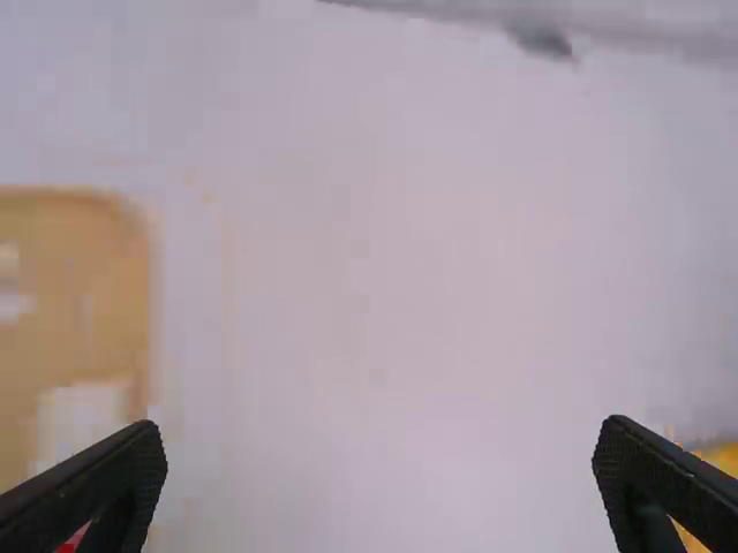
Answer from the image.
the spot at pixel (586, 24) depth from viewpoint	18 in
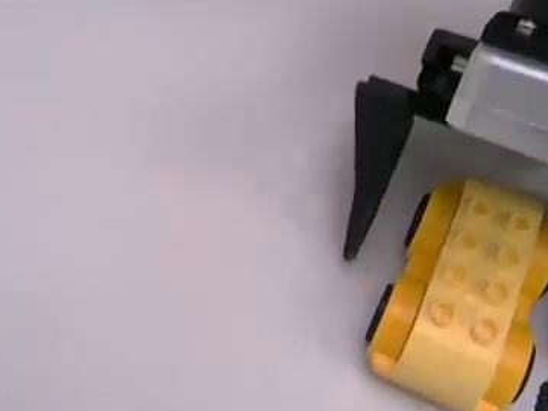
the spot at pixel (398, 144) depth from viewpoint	10 in
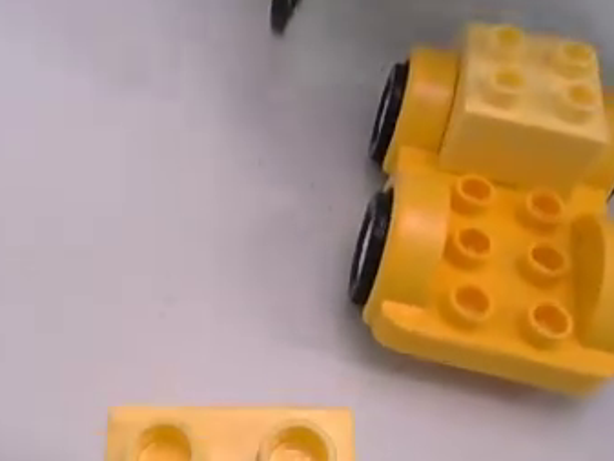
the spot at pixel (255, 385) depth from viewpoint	6 in
